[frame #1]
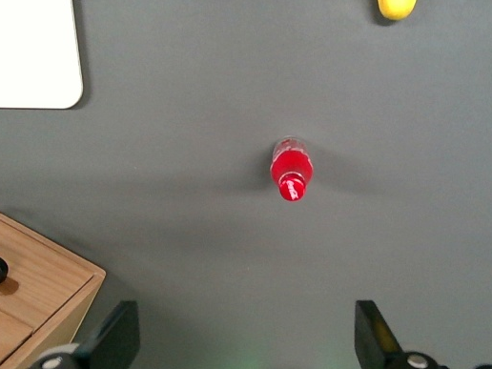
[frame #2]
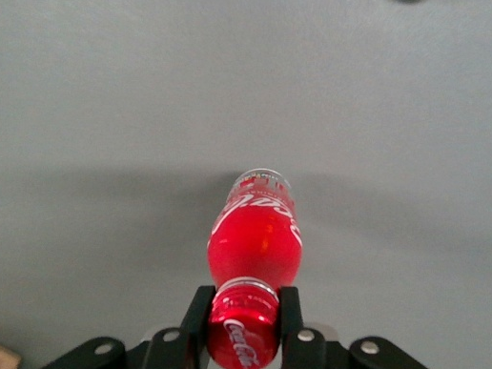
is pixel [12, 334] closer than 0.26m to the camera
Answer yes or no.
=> No.
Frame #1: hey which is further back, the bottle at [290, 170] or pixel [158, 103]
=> Pixel [158, 103].
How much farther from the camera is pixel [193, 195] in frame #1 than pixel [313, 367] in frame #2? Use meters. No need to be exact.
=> 0.50m.
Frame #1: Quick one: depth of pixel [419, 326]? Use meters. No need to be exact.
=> 0.62m.
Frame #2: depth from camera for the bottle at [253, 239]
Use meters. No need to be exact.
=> 0.16m.
